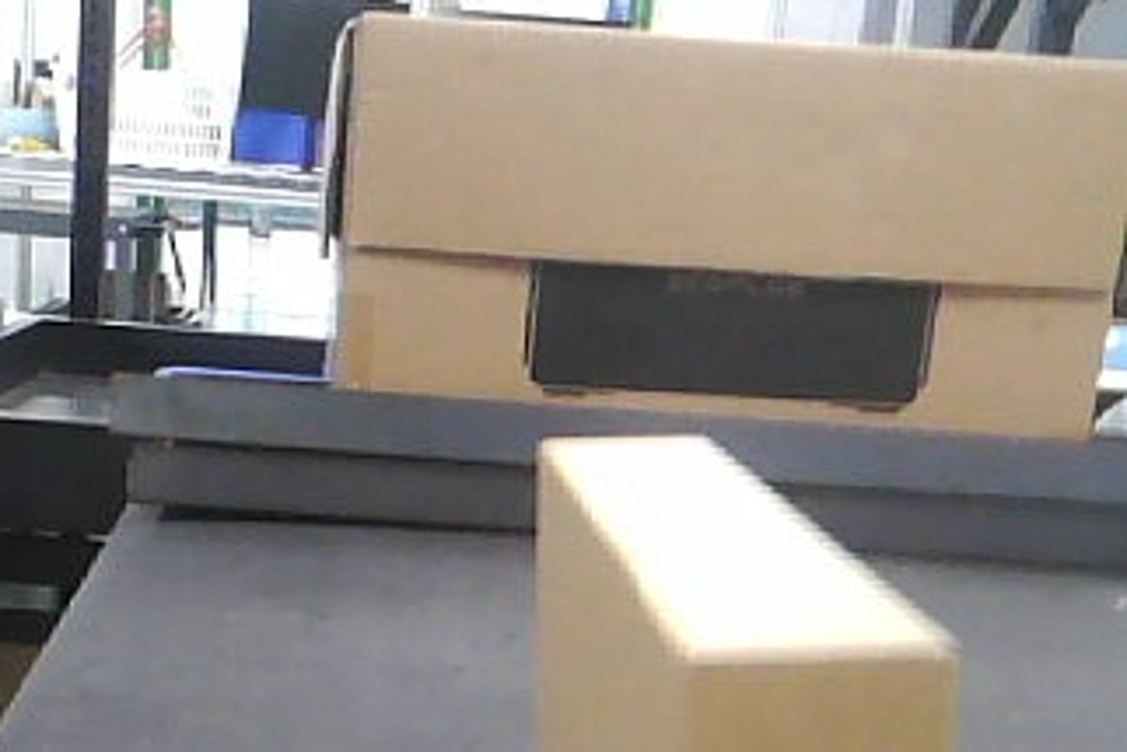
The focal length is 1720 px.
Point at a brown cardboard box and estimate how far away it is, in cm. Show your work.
Position in the image: (775, 194)
Endpoints: (332, 198), (1122, 252)
Size in the image = sqrt((1122 - 332)^2 + (252 - 198)^2) = 792 px
True size ≈ 47.3 cm
Depth = focal length * true size / size in the image = 1720 * 47.3 / 792 = 102.7 cm
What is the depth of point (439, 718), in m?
0.74
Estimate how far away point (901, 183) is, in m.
1.03
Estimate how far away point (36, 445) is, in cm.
147.5
